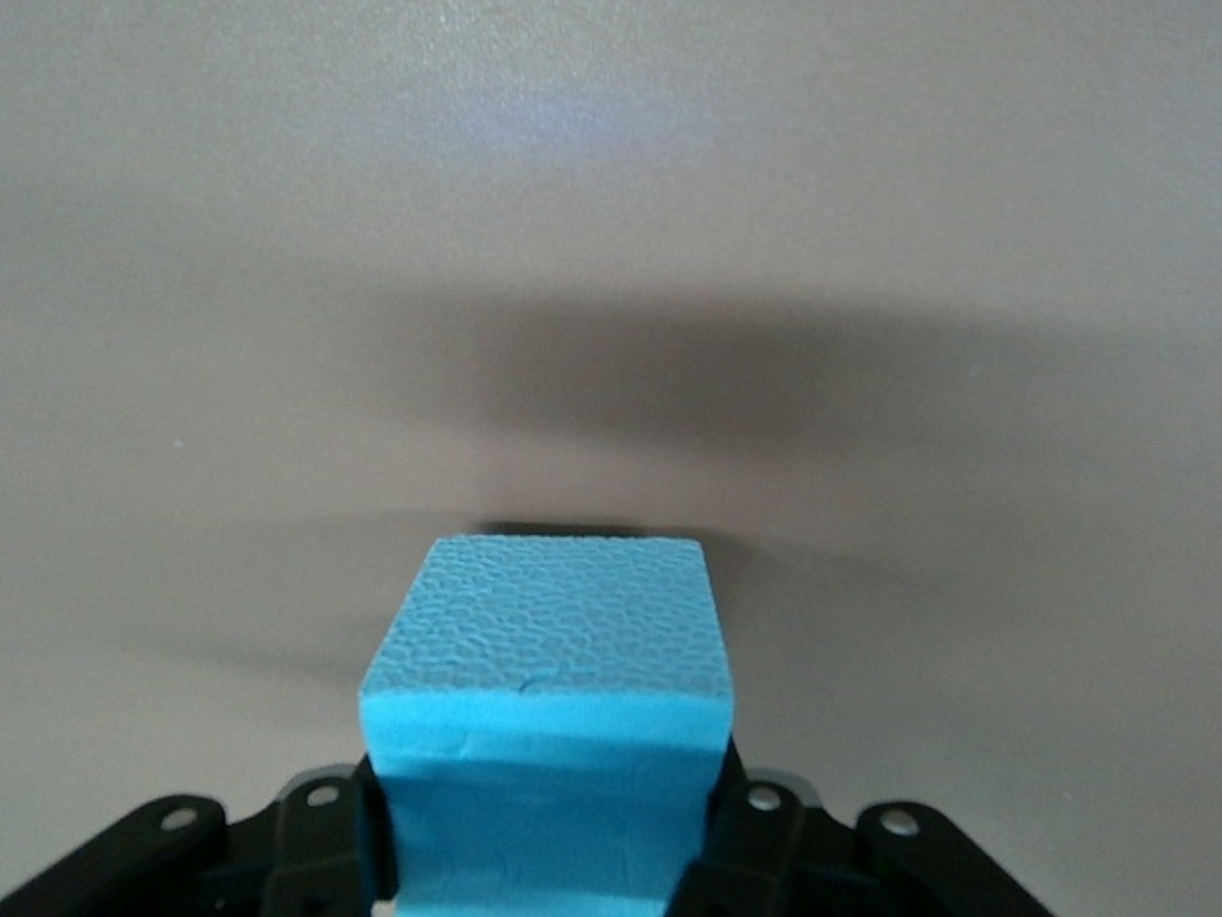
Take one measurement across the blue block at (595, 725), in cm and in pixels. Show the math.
Real size ≈ 5.8 cm
Endpoints: (363, 725), (730, 725)
Size in the image = 730 - 363 = 367 px
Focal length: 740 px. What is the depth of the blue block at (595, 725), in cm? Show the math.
Depth = focal length · real size / size in the image = 740 · 5.8 / 367 = 11.7 cm
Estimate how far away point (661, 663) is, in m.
0.123
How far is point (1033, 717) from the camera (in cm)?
19.9
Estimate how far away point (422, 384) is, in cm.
17.6
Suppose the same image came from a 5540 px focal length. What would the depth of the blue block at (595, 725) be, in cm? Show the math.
Depth = focal length · real size / size in the image = 5540 · 5.8 / 367 = 87.6 cm
